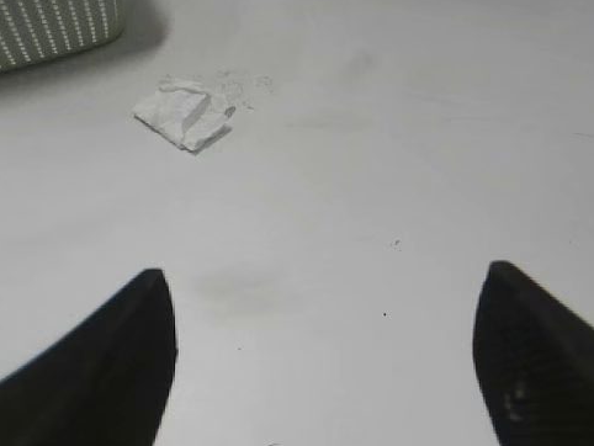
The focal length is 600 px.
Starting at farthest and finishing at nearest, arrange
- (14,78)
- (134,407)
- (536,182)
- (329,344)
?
(14,78)
(536,182)
(329,344)
(134,407)

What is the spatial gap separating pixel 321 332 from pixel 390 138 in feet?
0.527

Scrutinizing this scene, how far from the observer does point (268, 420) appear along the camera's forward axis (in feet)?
1.036

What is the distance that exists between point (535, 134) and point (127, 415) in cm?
39.9

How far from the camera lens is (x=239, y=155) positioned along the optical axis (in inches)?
16.79

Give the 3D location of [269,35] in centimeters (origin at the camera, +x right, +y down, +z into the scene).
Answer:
(-2.4, -15.9, 50.7)

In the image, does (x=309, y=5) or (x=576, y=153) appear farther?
(x=309, y=5)

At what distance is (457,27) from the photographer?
508 millimetres

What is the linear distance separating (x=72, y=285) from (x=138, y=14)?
0.270 meters

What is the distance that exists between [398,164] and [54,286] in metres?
0.231

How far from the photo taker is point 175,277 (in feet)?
1.212

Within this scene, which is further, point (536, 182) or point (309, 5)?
point (309, 5)

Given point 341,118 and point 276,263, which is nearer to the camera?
point 276,263

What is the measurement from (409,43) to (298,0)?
113 mm

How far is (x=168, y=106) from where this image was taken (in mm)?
442

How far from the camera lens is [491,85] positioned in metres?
0.463

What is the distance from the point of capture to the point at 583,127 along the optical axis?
0.433m

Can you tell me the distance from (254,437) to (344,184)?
173 mm

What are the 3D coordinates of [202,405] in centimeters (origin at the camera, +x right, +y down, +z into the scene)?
(-4.8, 9.4, 32.2)

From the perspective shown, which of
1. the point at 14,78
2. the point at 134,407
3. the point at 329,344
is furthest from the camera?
the point at 14,78

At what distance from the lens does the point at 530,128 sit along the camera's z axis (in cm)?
43.5

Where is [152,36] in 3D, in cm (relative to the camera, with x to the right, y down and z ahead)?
(-12.1, -15.7, 51.0)

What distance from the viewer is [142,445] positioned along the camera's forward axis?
4.13 inches
